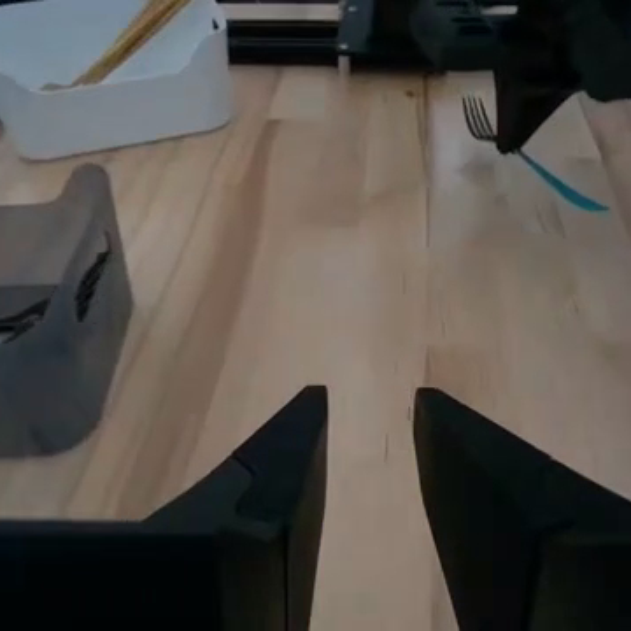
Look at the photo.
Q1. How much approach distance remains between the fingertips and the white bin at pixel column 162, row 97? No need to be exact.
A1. 15in ahead.

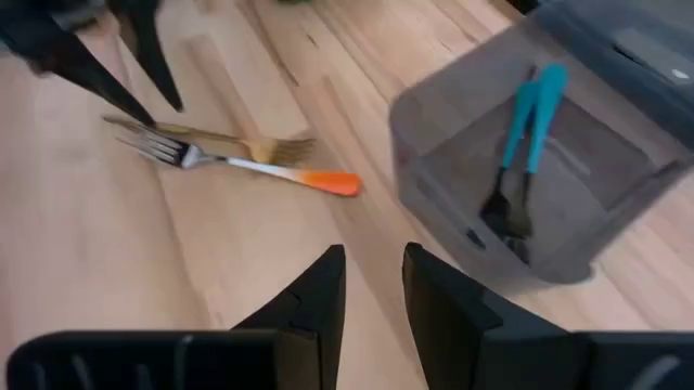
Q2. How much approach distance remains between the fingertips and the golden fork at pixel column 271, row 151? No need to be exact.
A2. 8in ahead.

